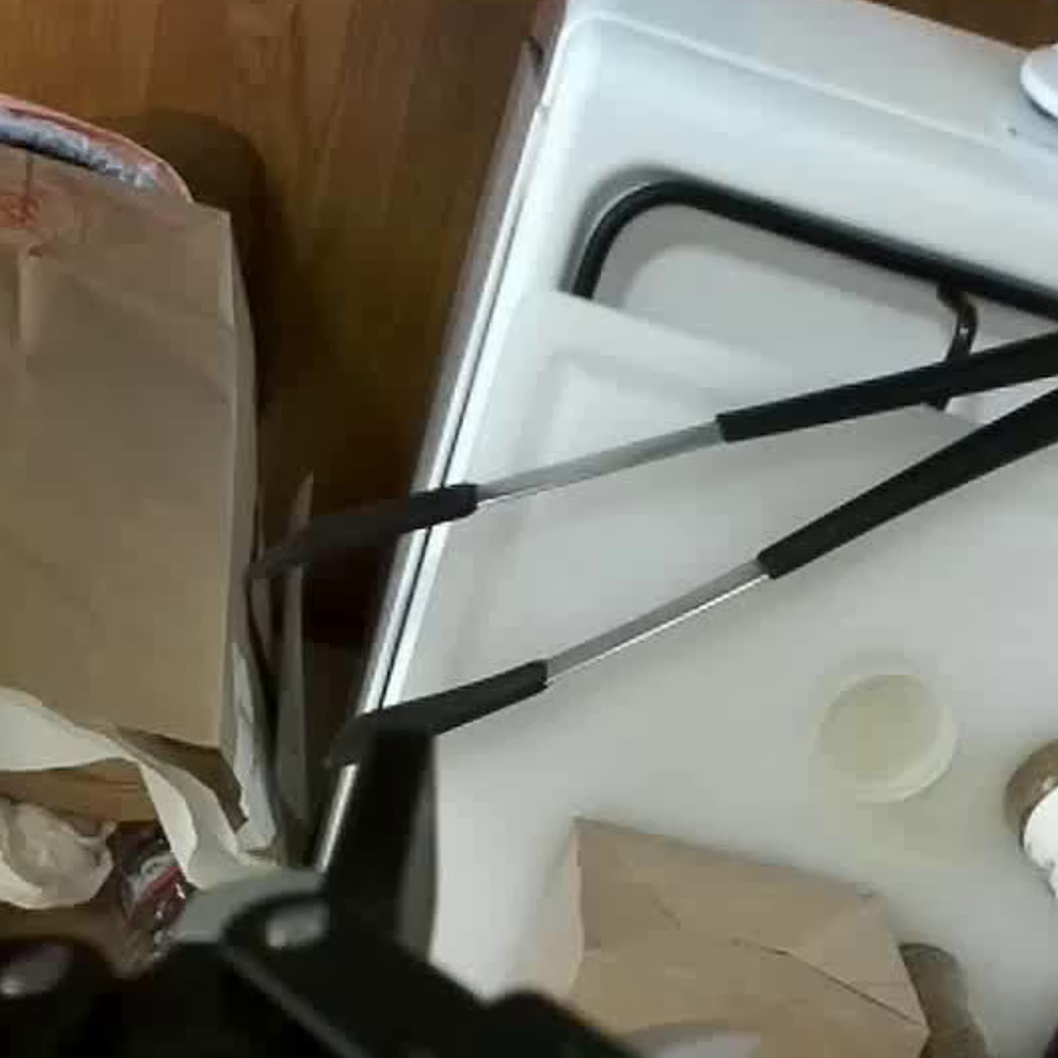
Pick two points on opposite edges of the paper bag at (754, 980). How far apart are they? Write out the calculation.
True size: about 12.0 cm
Edges: (537, 918), (925, 1029)
Size in the image = sqrt((925 - 537)^2 + (1029 - 918)^2) = 404 px
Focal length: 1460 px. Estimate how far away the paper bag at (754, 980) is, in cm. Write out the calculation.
Depth = focal length * true size / size in the image = 1460 * 12.0 / 404 = 43.4 cm
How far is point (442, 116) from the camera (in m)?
1.257
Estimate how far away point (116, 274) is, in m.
0.659
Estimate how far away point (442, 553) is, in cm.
44.8
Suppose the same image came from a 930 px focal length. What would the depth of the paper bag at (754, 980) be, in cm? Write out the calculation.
Depth = focal length * true size / size in the image = 930 * 12.0 / 404 = 27.6 cm
